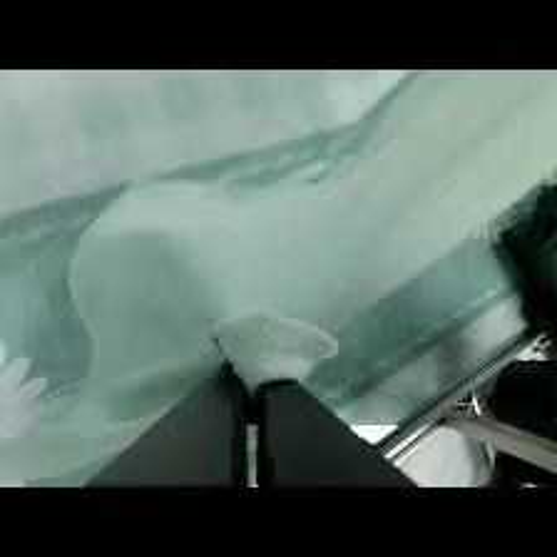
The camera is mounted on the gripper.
From the camera's point of view, is the spot at pixel (16, 249) more than 26 centimetres away? True or false? -> true
How far does the camera sit from the spot at pixel (23, 160)? Report lengths in cm. Round it. Don't use digits. -> forty-four centimetres
Please verify whether the lens is less than 40 centimetres from the spot at pixel (349, 421). True or false? -> false
How far away from the viewer does the spot at pixel (468, 374) sit? Report lengths in cm. Round it. Don't use digits. -> sixty-nine centimetres
Check which of the spot at pixel (411, 284) and the spot at pixel (157, 192) is farther from the camera. -> the spot at pixel (411, 284)
how far away is the spot at pixel (254, 180) from the camera in this shot
Report lengths in cm. Round it. Don't use digits. -> fifty-five centimetres
